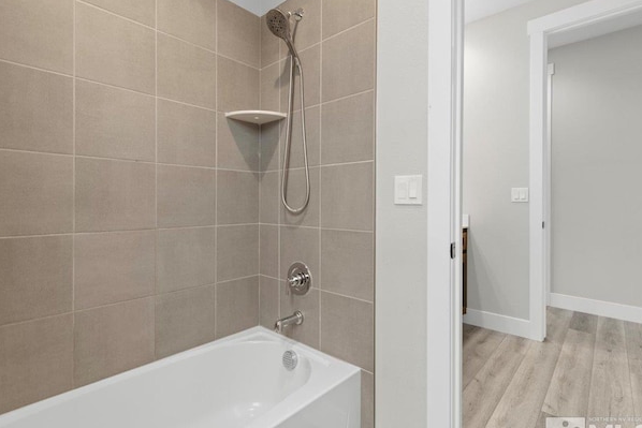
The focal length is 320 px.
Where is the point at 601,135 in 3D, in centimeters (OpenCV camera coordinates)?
(253, -70, 299)

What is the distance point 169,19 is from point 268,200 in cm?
96

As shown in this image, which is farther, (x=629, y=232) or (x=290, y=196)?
(x=629, y=232)

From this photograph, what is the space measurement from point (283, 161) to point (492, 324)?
2.33 meters

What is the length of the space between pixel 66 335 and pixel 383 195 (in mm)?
1345

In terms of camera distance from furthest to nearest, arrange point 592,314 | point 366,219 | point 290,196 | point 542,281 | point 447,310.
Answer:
1. point 592,314
2. point 542,281
3. point 290,196
4. point 366,219
5. point 447,310

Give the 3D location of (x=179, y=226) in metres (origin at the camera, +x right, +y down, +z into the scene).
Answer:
(-0.67, 0.06, 1.51)

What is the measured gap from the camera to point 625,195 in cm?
289

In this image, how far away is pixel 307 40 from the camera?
161cm

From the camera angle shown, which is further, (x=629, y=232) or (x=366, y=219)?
(x=629, y=232)

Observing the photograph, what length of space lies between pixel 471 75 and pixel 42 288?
332cm

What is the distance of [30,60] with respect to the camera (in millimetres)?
1109

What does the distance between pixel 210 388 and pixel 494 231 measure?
2.46 meters

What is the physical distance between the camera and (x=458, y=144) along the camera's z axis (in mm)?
1192

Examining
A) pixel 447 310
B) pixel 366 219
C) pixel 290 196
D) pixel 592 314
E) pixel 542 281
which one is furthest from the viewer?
pixel 592 314

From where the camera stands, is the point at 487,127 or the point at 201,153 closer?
the point at 201,153

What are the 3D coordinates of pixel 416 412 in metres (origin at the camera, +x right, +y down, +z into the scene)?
(0.37, 0.78, 1.26)

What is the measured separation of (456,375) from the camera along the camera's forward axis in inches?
47.1

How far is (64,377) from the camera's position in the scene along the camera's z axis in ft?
3.91

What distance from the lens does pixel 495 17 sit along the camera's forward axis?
281 centimetres

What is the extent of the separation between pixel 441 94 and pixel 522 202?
1860mm

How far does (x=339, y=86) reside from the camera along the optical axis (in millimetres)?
1480

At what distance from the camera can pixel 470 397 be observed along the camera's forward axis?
5.89ft
